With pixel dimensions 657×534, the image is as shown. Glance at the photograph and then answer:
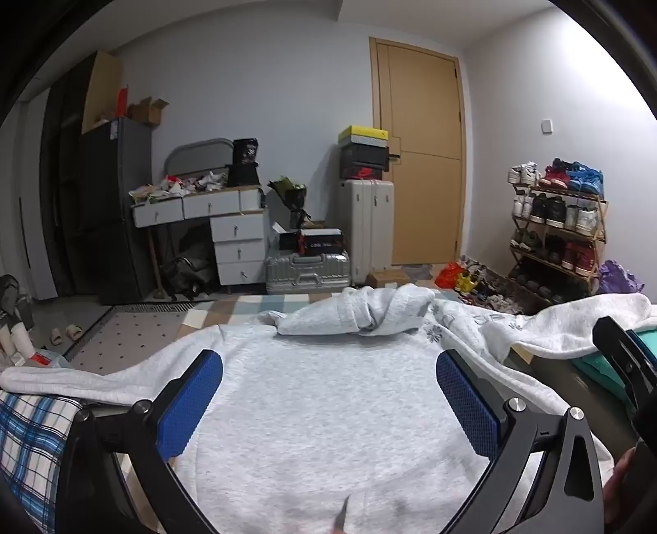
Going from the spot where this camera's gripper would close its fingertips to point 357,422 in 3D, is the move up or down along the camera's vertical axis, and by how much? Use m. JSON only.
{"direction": "down", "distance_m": 0.127}

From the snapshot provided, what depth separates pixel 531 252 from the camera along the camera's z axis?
114.3 centimetres

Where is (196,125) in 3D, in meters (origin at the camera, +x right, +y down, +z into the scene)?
(-1.007, -1.190, 1.468)

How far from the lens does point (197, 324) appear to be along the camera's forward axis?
44.8 cm

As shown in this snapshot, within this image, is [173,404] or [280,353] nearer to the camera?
[173,404]

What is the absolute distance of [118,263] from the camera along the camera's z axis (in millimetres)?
1288

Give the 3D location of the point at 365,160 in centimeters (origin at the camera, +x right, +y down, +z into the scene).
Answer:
(24.2, -77.1, 148.1)

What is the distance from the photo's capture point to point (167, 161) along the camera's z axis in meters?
1.473

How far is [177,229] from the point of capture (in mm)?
1660

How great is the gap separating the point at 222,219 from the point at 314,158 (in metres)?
0.854

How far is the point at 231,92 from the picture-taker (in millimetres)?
1428

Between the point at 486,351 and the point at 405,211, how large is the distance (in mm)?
1817

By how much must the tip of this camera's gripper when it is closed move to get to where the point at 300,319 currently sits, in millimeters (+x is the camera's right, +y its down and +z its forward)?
(-43, 27, 263)

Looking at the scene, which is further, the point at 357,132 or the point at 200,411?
the point at 357,132

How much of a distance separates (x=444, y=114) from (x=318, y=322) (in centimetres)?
228.0

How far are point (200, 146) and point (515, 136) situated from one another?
2359 mm

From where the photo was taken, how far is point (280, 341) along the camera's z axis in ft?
1.291

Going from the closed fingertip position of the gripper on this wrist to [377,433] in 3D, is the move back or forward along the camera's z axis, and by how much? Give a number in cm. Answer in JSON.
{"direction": "forward", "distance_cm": 10.5}

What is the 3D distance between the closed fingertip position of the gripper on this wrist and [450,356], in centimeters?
6.3

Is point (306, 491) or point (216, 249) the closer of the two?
point (306, 491)

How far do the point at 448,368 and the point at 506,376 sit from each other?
0.297m

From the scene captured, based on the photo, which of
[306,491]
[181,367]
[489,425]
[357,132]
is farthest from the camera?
[357,132]

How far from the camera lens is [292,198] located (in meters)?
1.596

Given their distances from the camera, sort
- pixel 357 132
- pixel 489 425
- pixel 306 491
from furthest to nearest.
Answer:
pixel 357 132
pixel 306 491
pixel 489 425

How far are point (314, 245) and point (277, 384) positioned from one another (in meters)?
1.010

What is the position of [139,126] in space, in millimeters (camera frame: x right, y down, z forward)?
(-1363, -1113, 1173)

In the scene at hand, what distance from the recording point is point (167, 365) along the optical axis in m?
0.307
